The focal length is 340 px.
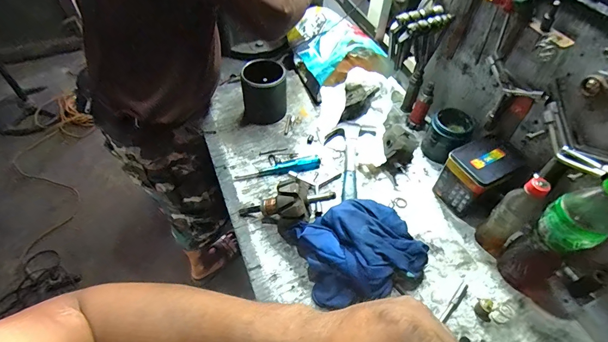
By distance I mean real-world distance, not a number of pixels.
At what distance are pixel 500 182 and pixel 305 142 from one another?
44.1 cm

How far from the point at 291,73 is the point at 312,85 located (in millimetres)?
100

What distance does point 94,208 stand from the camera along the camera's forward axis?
5.310 feet

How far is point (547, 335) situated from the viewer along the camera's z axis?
0.58 m

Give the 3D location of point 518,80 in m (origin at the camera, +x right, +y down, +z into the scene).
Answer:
(0.406, -0.170, 0.637)

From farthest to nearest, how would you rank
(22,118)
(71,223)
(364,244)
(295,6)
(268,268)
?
1. (22,118)
2. (71,223)
3. (295,6)
4. (268,268)
5. (364,244)

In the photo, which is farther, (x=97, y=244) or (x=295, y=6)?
(x=97, y=244)

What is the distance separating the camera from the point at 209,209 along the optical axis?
1.10 metres

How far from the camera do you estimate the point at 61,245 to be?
161.3 centimetres

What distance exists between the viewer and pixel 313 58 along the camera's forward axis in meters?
1.01

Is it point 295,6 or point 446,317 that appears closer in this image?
point 446,317

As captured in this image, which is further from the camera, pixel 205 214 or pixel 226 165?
pixel 205 214

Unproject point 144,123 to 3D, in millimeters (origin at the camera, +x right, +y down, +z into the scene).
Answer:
(-371, -111, 783)

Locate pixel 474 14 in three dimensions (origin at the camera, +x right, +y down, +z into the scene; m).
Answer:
(0.340, -0.311, 0.671)

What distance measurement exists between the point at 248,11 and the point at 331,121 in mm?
468

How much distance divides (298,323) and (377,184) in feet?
1.80

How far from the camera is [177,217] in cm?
107.8

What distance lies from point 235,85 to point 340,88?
1.059 feet

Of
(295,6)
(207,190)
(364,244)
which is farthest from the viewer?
(207,190)

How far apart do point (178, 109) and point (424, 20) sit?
0.58 m

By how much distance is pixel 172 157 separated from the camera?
87.1 centimetres

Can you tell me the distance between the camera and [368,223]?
2.060 feet

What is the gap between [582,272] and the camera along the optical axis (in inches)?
24.21
